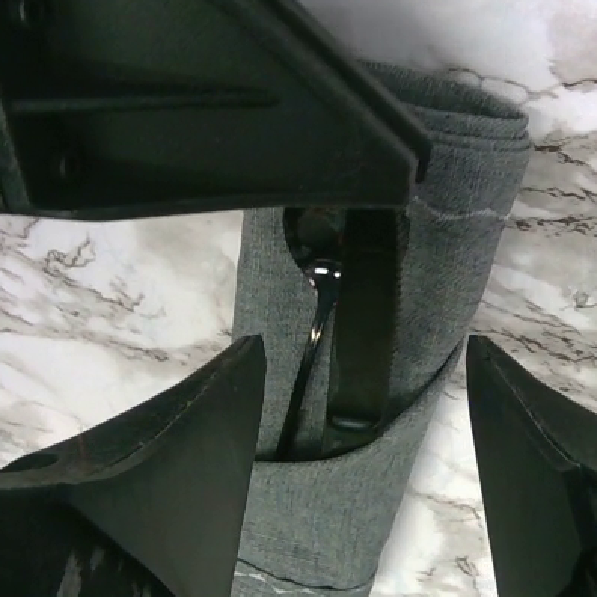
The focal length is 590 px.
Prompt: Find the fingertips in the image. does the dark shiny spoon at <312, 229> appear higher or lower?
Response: In the image, the dark shiny spoon at <312, 229> appears higher than the fingertips.

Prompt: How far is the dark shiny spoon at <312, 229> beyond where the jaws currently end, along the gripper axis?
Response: The axial distance from the jaws to the dark shiny spoon at <312, 229> is 0.047 metres.

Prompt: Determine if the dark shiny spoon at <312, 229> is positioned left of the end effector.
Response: Yes

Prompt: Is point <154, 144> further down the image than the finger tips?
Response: No.

